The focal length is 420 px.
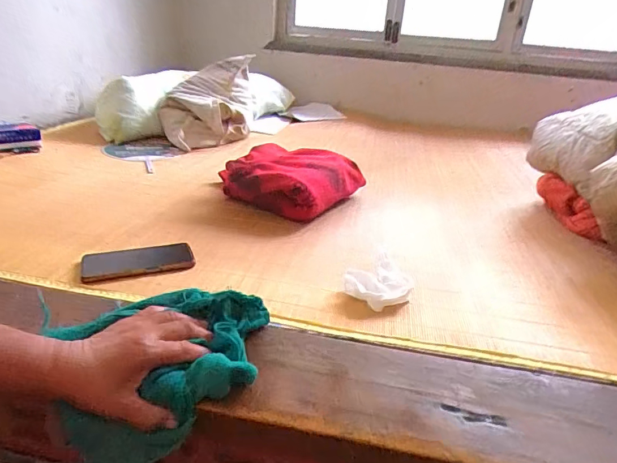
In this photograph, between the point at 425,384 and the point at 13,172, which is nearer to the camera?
the point at 425,384

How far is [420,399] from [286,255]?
35.7 cm

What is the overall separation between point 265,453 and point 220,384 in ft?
0.316

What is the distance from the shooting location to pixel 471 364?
0.473 meters

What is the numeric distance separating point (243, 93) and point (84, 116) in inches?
23.22

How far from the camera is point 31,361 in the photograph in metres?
0.366

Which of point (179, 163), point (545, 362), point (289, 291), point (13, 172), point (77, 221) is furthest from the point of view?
point (179, 163)

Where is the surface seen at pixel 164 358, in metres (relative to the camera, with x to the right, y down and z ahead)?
(-0.134, 0.117, 0.393)

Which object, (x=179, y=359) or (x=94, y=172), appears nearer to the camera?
(x=179, y=359)

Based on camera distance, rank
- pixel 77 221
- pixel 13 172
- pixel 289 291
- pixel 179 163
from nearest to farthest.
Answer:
pixel 289 291, pixel 77 221, pixel 13 172, pixel 179 163

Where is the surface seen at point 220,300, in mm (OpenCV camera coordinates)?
(-101, 79, 483)

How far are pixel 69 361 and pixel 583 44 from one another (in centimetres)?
280.8

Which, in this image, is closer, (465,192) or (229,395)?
(229,395)

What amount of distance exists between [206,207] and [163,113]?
67.0 centimetres

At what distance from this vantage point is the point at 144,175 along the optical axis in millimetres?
1086

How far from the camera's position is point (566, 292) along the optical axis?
0.680m

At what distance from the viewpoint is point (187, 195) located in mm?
966

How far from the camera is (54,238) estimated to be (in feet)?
2.362

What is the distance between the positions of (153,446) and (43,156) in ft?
3.484

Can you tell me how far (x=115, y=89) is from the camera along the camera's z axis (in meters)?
1.428

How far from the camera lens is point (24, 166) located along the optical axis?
3.541ft

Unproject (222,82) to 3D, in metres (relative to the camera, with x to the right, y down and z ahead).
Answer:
(-0.336, -0.578, 1.647)

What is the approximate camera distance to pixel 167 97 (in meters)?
1.501
